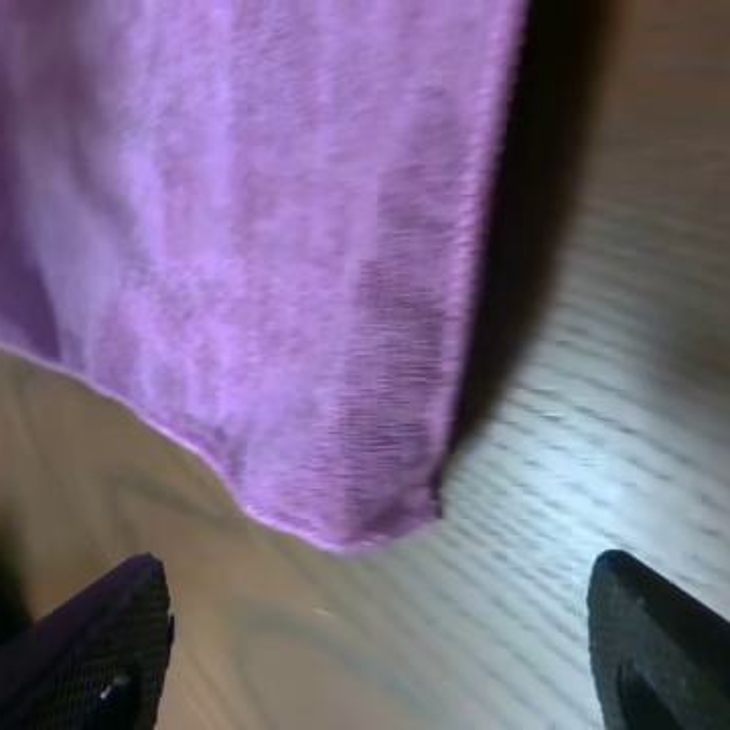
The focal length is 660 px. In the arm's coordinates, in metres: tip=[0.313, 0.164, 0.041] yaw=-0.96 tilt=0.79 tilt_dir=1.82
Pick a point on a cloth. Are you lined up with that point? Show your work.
Cloth: pixel (217, 252)
Spot straight below the gripper: (558, 499)
Offset right in the image ~ -0.115 m
Offset up in the image ~ 0.049 m
Image right, in the arm's axes = (cos(yaw), sin(yaw)) = (cos(-0.96), sin(-0.96)) = (0.574, -0.819)
Image up, in the arm's axes = (-sin(yaw), cos(yaw)) = (0.819, 0.574)
Move = offset right * image right + offset up * image up = -0.115 * (0.574, -0.819) + 0.049 * (0.819, 0.574) = (-0.026, 0.122) m
Goal = tip + move = (0.313, 0.164) + (-0.026, 0.122) = (0.287, 0.286) m
Length of the move = sqrt((-0.026)**2 + 0.122**2) = 0.125 m
Lined up (within 0.02 m)? 0.125 >= 0.02, so no
